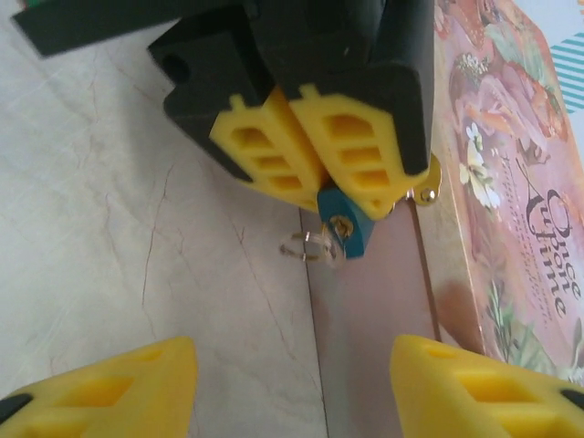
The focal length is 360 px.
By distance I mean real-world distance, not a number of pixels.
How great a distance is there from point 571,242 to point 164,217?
0.207 metres

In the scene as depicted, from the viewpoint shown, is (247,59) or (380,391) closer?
(247,59)

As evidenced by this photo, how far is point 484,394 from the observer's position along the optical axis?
0.237 feet

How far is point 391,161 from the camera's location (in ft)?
0.271

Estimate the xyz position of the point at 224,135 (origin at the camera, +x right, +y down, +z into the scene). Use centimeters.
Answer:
(-1.5, -2.0, 8.6)

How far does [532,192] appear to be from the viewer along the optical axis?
17.2 cm

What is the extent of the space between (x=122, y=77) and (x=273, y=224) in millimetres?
93

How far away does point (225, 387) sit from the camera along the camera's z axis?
0.147m

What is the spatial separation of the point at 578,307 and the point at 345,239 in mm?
142

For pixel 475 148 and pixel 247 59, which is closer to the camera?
pixel 247 59

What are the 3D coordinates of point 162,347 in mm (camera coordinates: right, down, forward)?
(-29, 30, 84)

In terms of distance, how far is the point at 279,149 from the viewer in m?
0.088

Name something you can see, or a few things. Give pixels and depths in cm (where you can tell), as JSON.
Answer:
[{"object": "padlock", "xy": [348, 225], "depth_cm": 11.3}, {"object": "thin wire ring", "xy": [306, 245]}]

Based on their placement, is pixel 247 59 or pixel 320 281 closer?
pixel 247 59

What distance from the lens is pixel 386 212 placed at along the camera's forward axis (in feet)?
0.368

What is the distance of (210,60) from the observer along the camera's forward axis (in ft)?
0.222

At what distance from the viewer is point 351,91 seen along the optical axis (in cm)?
6.4

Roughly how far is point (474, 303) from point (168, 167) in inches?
5.04
